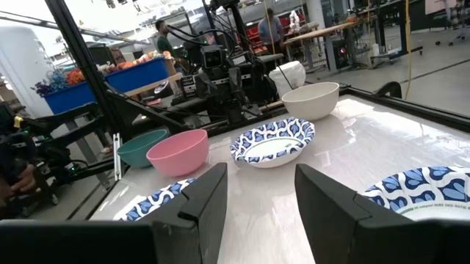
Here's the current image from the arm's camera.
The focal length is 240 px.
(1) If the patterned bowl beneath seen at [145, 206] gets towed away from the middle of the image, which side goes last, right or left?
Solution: right
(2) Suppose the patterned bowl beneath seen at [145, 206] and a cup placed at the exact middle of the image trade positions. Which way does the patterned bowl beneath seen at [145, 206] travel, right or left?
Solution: right
